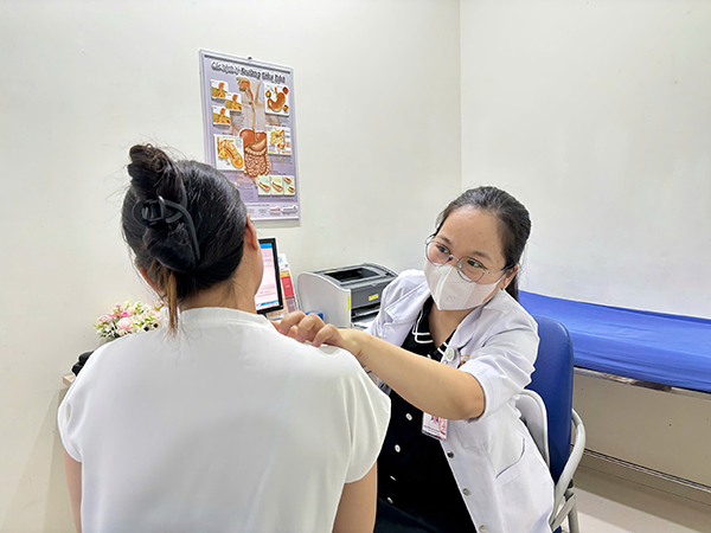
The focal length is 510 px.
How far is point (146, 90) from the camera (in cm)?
144.4
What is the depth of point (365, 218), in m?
2.058
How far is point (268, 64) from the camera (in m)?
1.691
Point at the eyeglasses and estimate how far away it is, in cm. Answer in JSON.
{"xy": [462, 264], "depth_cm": 95.2}
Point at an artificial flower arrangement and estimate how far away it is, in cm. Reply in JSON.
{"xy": [128, 320], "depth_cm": 132.1}
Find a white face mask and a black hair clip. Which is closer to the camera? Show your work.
White face mask: pixel (455, 288), depth ≈ 96.3 cm
Black hair clip: pixel (167, 216), depth ≈ 59.5 cm
Compare the depths: 59.5 < 96.3
Closer: black hair clip
